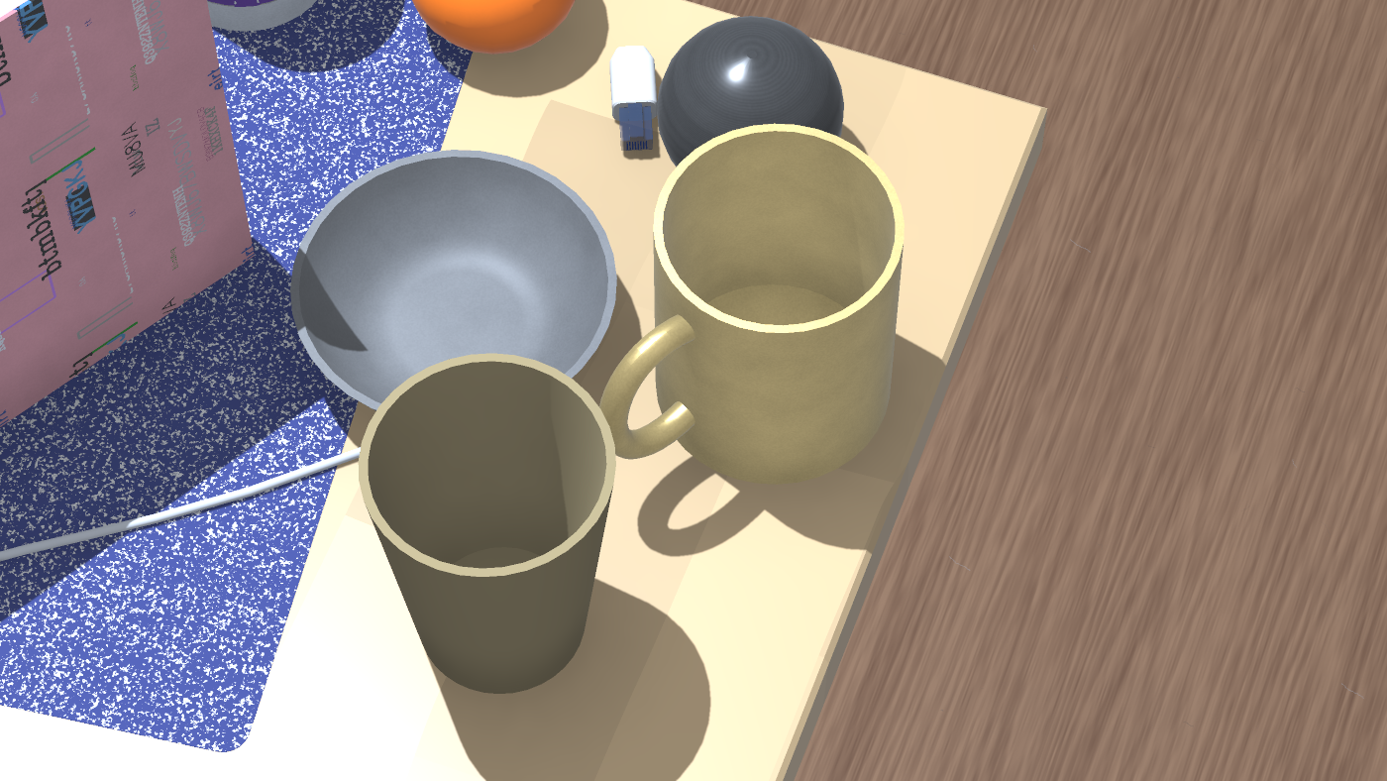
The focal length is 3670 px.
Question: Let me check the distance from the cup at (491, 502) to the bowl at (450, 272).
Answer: approx 0.4 ft

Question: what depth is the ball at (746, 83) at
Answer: 4.2 ft from the camera.

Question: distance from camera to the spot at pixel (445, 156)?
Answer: Looks like 4.3 ft.

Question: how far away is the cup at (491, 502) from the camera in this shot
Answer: Maybe 4.0 ft.

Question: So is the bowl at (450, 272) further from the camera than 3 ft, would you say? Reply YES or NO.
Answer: YES

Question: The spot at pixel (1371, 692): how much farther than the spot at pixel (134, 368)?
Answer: The gap is 3.2 ft.

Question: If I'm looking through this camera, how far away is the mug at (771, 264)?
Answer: The depth is 4.2 ft.

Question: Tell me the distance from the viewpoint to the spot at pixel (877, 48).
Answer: Close to 8.3 ft.

